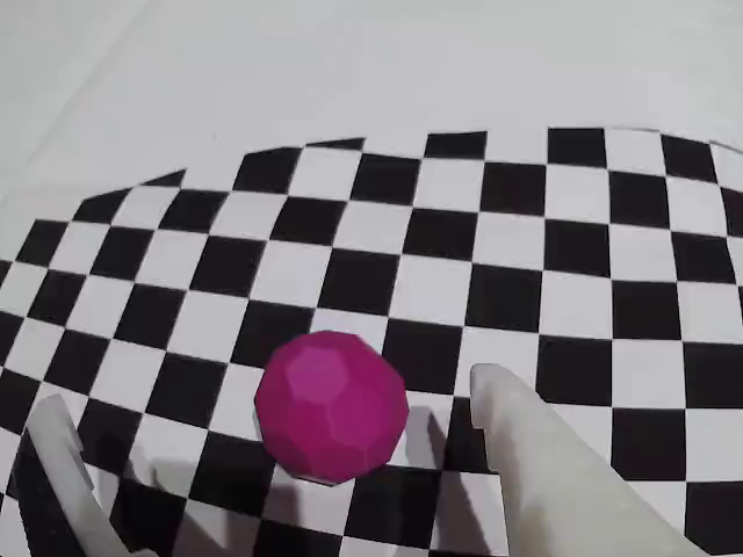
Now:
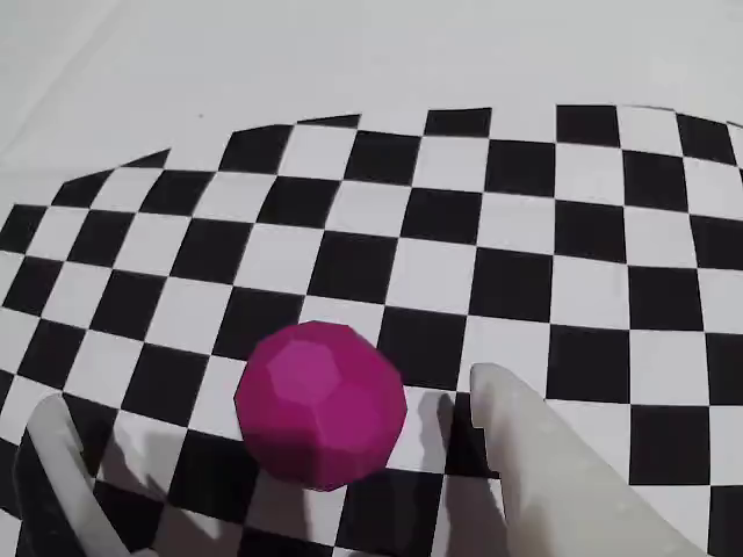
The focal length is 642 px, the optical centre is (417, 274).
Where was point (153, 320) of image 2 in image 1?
[174, 331]
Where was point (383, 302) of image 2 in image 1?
[387, 314]
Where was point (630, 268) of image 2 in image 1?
[614, 282]
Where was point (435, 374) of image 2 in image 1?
[434, 380]
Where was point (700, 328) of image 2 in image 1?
[678, 338]
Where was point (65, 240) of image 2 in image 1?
[87, 255]
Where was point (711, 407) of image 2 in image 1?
[687, 410]
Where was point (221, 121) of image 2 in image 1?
[231, 142]
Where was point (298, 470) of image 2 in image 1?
[312, 463]
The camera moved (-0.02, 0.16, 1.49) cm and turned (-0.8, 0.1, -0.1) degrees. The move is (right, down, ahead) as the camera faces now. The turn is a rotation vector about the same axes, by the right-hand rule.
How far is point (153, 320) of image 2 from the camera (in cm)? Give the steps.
Match in image 1: (174, 331)
Lens distortion: too large to triangulate
Depth by eye ~ 15.4 cm
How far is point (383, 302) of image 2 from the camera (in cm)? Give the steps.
Match in image 1: (387, 314)
Lens distortion: small
Corrected for the turn = (387, 314) rotated by (0.8, -0.1, 0.1) degrees = (386, 305)
Disparity in x = 386 - 383 = 3 px, too small to triangulate
Depth by eye ~ 15.5 cm
